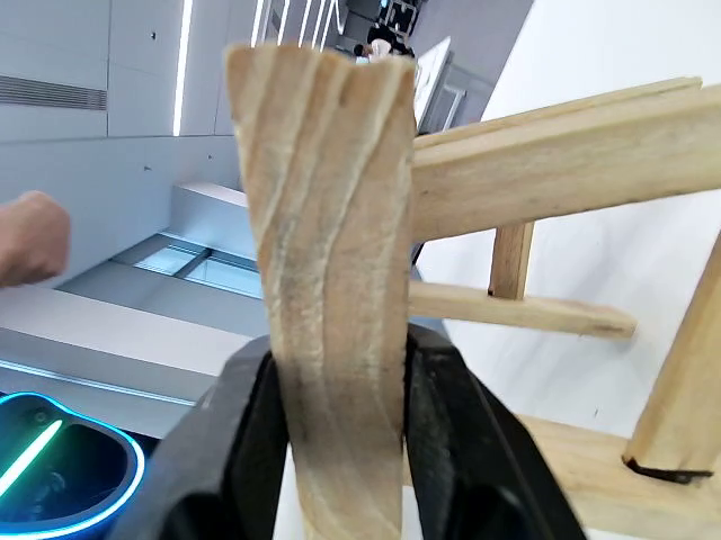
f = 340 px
Q1. what is distance of the point at (270, 306) to the camera
A. 13.4 centimeters
B. 7.2 centimeters
A1. B

Q2. what is distance of the point at (641, 137) to the camera
A. 3.6 centimeters
B. 16.9 centimeters
C. 7.8 centimeters
A2. C

Q3. what is distance of the leg at (682, 394) to the camera
A. 3.0 centimeters
B. 5.3 centimeters
C. 9.5 centimeters
D. 1.7 centimeters
A3. C

Q4. what is distance of the point at (269, 402) to the camera
A. 7.0 centimeters
B. 1.7 centimeters
C. 3.4 centimeters
D. 0.8 centimeters
A4. A

Q5. what is distance of the point at (625, 457) to the camera
A. 10.6 centimeters
B. 5.4 centimeters
A5. A

